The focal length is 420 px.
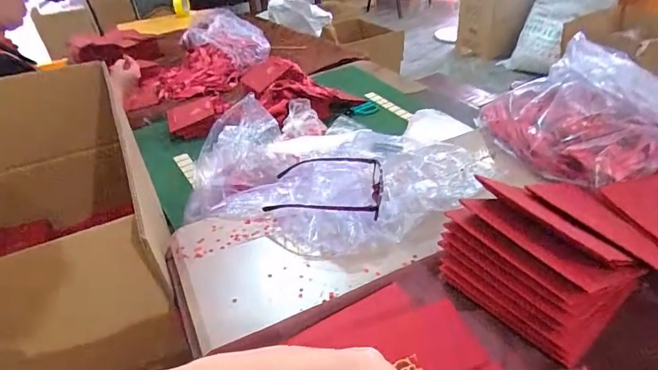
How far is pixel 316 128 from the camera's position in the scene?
1118 mm

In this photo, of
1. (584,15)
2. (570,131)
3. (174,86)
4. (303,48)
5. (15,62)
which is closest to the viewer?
(570,131)

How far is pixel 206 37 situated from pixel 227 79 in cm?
21.1

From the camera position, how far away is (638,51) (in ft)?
7.294

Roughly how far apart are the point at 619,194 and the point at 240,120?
56.0 cm

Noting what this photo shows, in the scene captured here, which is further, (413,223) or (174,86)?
(174,86)

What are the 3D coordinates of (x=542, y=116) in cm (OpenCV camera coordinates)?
(31.7, -10.2, 62.1)

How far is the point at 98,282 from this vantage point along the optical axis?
518 mm

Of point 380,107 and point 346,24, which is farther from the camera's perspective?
point 346,24

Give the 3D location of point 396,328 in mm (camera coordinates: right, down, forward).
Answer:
(60, 129, 375)

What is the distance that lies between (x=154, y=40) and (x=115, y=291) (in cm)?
174.9

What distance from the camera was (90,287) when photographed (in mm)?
518

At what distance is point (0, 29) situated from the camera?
1.204m

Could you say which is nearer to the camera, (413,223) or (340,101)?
(413,223)

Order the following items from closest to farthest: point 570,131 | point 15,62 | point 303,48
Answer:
point 570,131 → point 15,62 → point 303,48

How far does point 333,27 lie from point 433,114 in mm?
1712

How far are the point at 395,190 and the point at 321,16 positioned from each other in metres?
2.093

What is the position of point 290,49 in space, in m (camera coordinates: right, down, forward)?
(-0.179, -0.630, 1.954)

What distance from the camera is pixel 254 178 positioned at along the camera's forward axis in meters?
0.693

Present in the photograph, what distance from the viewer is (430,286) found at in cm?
43.8

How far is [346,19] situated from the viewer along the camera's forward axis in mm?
2393

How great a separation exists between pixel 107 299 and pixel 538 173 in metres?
0.590

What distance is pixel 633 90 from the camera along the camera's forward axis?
572 millimetres
